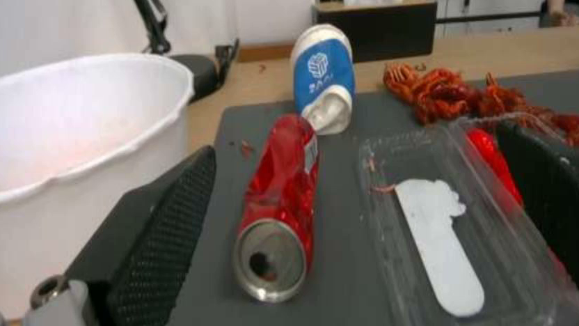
> What does the can @ (281, 203) measure across?
55 mm, roughly.
> Estimate the camera's range to the can @ (281, 203).
248 mm, roughly.
